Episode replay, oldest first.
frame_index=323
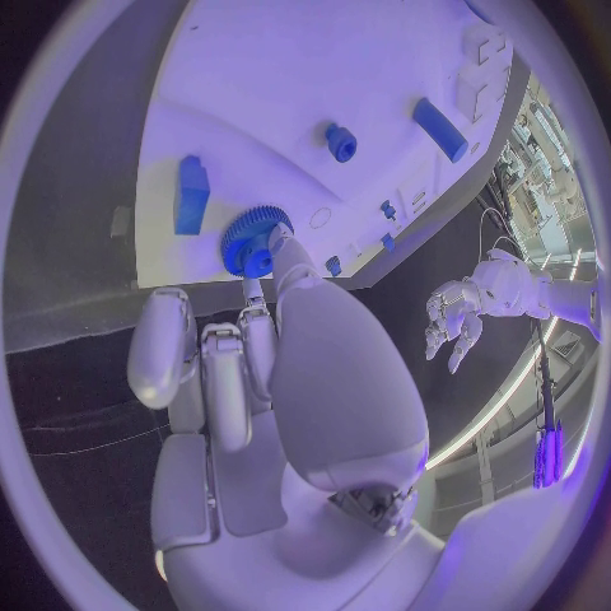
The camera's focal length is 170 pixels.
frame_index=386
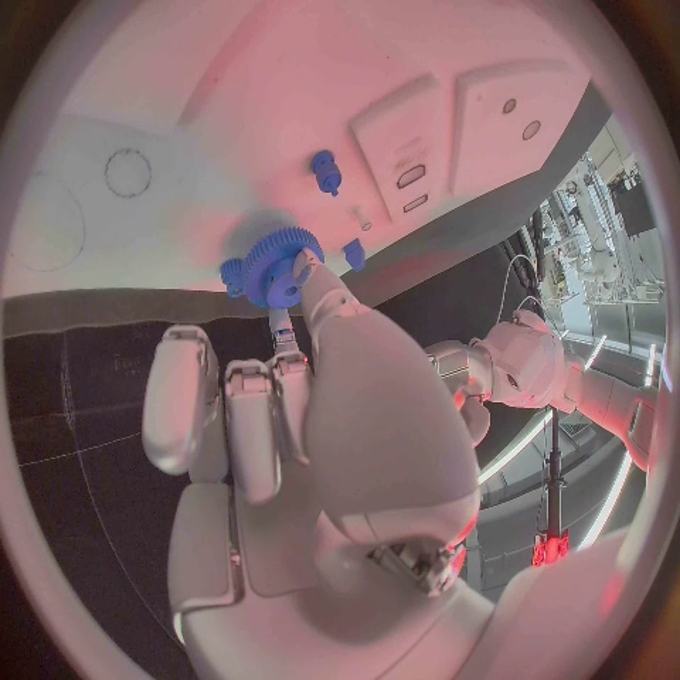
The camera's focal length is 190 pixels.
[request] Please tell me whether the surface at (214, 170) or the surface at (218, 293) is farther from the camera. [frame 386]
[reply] surface at (218, 293)
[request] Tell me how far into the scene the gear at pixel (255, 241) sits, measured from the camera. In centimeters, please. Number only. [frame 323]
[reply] 11.8
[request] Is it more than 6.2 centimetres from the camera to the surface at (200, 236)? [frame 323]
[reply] yes
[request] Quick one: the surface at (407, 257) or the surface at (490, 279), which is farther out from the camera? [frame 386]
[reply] surface at (490, 279)
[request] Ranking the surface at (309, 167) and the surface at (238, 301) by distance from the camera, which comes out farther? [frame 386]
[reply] surface at (238, 301)
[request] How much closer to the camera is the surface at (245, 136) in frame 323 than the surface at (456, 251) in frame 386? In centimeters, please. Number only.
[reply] 30.3
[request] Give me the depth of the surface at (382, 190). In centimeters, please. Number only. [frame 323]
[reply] 16.1
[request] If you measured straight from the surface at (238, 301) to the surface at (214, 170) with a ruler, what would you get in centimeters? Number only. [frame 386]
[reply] 16.3
